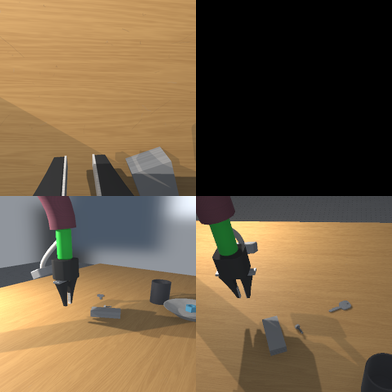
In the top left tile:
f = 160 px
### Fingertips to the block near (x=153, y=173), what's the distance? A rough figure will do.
About 0.09 meters

